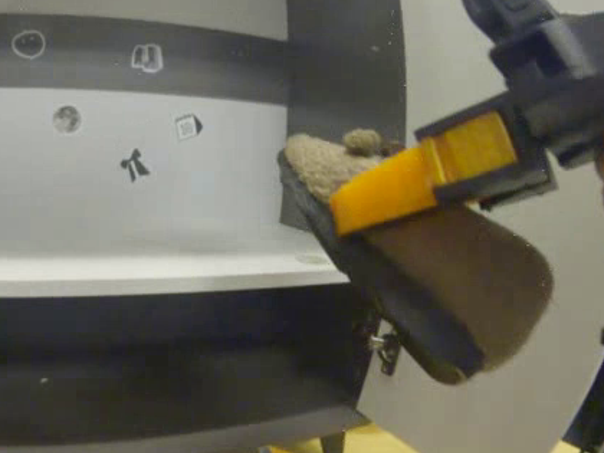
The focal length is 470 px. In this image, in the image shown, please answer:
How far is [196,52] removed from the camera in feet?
1.964

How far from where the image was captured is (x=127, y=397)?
1.674ft

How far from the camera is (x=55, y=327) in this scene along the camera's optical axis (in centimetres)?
55.6

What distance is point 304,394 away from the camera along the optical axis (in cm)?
59.7

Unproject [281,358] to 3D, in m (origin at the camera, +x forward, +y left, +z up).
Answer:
(0.675, 0.022, -0.225)

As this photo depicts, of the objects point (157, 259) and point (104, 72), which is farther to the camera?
point (104, 72)

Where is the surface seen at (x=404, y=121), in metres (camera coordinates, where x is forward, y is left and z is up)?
(0.506, -0.124, 0.130)

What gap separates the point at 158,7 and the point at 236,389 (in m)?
0.609

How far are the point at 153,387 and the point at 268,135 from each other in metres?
0.438

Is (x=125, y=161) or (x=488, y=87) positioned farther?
(x=125, y=161)

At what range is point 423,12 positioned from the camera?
0.467 meters

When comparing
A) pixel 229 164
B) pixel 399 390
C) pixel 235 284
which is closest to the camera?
pixel 235 284

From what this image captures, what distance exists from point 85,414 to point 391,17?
2.146 feet

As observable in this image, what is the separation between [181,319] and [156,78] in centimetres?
40.1

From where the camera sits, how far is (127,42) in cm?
54.2

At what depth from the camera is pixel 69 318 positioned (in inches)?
22.27

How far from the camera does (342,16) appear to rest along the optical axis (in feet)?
1.895

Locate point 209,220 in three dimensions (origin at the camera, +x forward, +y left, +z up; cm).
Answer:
(64.2, 13.1, 0.9)

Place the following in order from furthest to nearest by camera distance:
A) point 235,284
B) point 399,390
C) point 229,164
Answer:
point 229,164 → point 399,390 → point 235,284

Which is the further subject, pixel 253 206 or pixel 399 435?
pixel 253 206

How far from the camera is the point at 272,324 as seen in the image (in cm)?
74.2

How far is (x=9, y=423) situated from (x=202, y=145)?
19.09 inches

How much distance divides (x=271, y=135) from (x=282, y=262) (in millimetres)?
294
